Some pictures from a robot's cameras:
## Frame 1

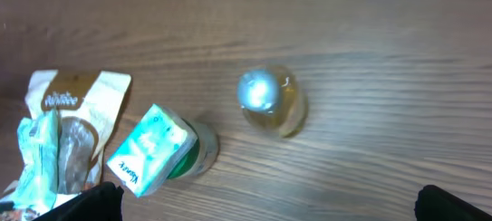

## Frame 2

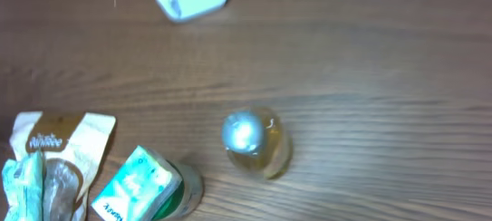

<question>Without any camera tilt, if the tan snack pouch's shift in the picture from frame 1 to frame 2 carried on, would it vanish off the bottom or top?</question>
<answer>Bottom.</answer>
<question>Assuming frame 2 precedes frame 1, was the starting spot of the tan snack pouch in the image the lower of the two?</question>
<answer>Yes.</answer>
